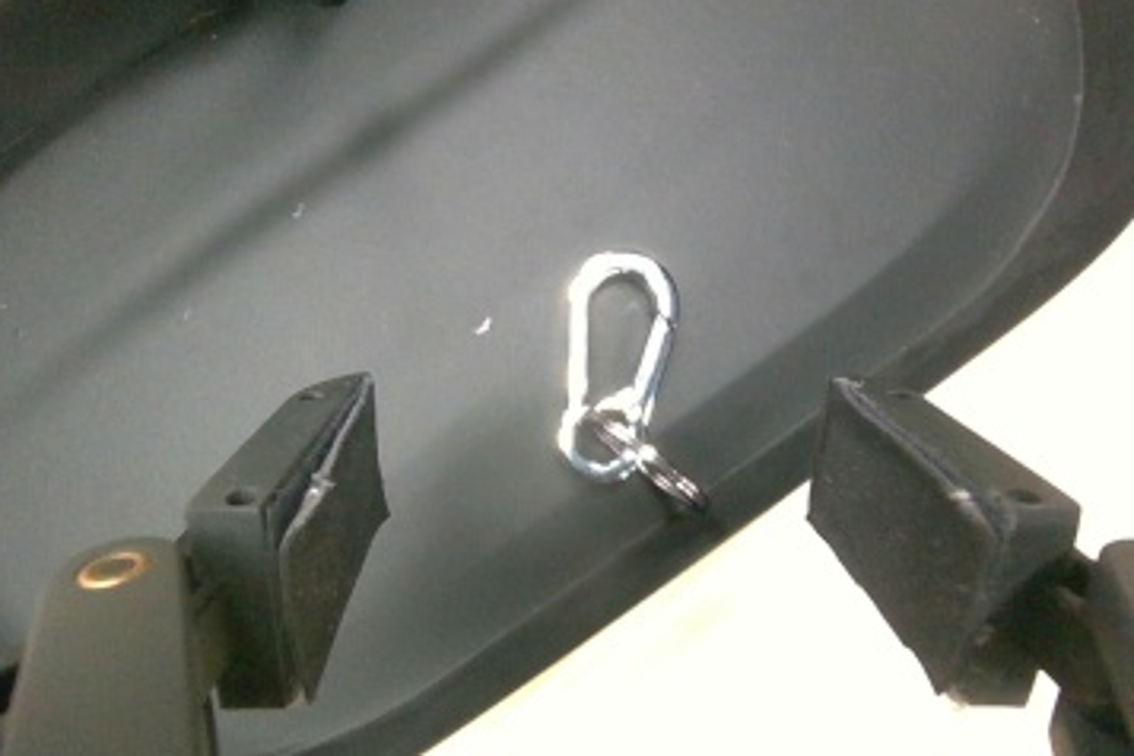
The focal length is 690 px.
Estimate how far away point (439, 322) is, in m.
0.151
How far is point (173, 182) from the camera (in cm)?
15.2
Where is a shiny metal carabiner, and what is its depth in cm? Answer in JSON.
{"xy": [630, 401], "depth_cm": 14.9}
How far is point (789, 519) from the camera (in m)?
0.148
